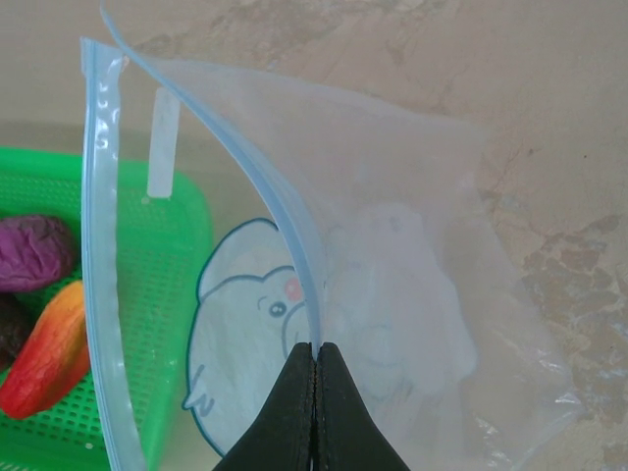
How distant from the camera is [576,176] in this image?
343 mm

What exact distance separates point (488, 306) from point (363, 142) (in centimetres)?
18.6

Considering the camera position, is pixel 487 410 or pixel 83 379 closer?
pixel 487 410

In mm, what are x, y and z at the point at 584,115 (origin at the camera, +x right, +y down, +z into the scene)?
(257, -111, 361)

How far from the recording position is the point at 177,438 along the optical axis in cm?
31.5

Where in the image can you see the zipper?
(102,245)

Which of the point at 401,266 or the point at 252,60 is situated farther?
the point at 252,60

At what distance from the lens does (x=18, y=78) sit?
1.514ft

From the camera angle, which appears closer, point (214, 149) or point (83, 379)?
point (83, 379)

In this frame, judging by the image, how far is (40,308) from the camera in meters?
0.355

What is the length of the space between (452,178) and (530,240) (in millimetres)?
85

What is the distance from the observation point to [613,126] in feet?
1.162

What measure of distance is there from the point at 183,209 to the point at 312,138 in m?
0.143

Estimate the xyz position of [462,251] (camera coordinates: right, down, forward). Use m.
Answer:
(0.130, 0.016, 0.333)

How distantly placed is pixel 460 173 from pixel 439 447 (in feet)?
0.758

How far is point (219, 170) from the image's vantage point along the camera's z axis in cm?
38.8

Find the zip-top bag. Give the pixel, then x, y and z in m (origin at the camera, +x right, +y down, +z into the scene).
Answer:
(402, 294), at (0.077, 0.052, 0.326)

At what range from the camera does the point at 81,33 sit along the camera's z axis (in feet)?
1.550

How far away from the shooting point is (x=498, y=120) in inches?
14.54
